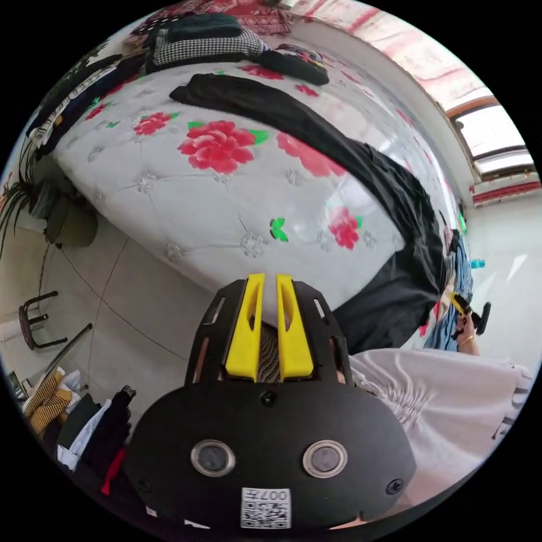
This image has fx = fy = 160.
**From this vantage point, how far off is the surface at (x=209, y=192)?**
178 mm

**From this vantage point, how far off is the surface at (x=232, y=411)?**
41 mm

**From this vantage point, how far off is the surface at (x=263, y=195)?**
199 mm

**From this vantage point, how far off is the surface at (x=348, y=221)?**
242 mm

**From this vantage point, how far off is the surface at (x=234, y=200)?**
187 mm

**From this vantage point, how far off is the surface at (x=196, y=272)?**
187 mm

